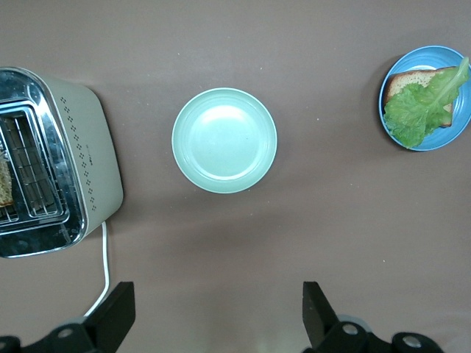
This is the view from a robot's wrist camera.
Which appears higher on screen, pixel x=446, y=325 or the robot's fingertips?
The robot's fingertips.
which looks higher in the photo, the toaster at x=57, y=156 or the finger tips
The toaster at x=57, y=156.
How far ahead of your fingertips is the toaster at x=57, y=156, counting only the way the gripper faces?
~21.1 centimeters.
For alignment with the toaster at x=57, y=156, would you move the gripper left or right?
Left.
